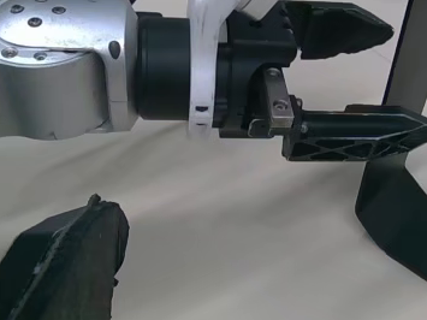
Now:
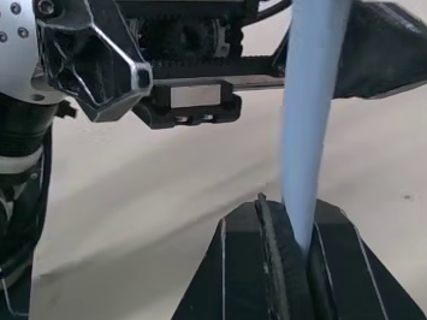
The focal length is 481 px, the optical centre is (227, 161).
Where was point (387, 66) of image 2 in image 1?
moved
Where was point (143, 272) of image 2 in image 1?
[28, 183]
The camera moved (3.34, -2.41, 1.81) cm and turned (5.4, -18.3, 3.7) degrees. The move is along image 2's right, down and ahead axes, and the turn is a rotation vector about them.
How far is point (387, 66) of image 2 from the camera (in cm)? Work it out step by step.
Match in image 1: it moved, so can't triangulate
Depth ~ 12.6 cm
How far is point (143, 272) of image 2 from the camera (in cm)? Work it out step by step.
Match in image 1: (28, 183)
Lens distortion: small
With the camera's turn undone = (28, 183) rotated by (-5.4, 18.3, -3.7) degrees = (194, 233)
Parallax in x = 194 - 143 = 51 px
Pixels from centre = 194 - 227 = -33 px
Depth = (focal length * move right - pixels from centre * move ahead) / parallax = (481 * 3.34 - (-33) * 1.81) / 51 = (1606.54 - (-59.73)) / 51 = 1666.27 / 51 = 32.7 cm
